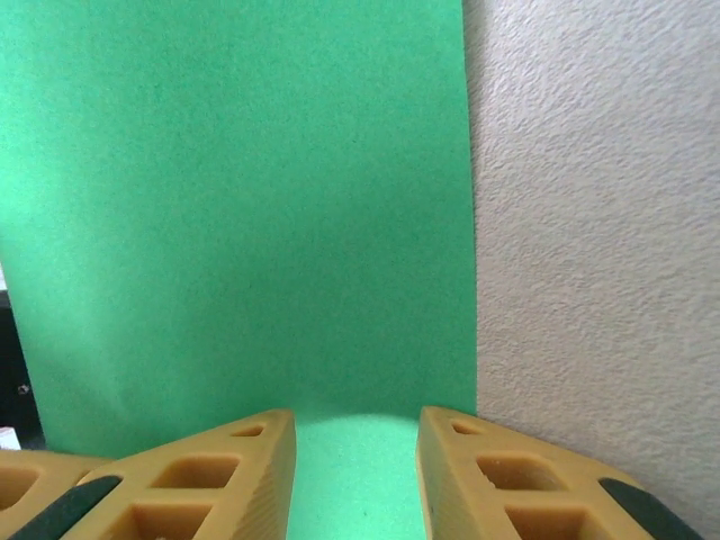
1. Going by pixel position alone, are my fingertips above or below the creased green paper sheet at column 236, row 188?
below
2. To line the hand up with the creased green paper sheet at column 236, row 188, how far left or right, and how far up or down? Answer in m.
left by 0.025, up by 0.047
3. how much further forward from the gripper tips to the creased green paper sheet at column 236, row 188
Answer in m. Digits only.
0.016
